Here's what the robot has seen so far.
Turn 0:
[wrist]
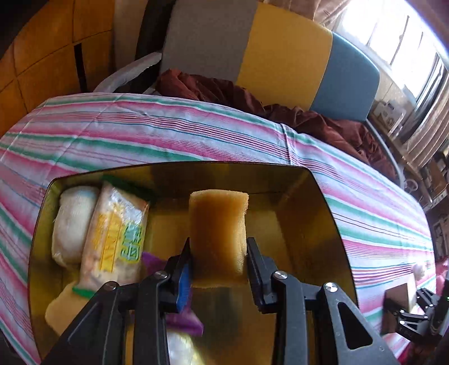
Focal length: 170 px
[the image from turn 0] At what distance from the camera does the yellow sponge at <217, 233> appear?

Somewhere near 4 inches.

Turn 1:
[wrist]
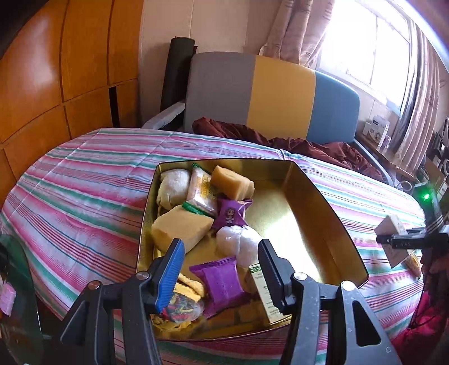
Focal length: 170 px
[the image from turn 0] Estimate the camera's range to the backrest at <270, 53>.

It's about 21 inches away.

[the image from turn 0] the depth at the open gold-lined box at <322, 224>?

It's about 6 inches away.

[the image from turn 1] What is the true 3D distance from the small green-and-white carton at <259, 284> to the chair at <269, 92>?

About 38 inches.

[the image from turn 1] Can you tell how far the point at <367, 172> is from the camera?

Around 24 inches.

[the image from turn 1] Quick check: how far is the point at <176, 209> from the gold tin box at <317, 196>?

9 inches or so.

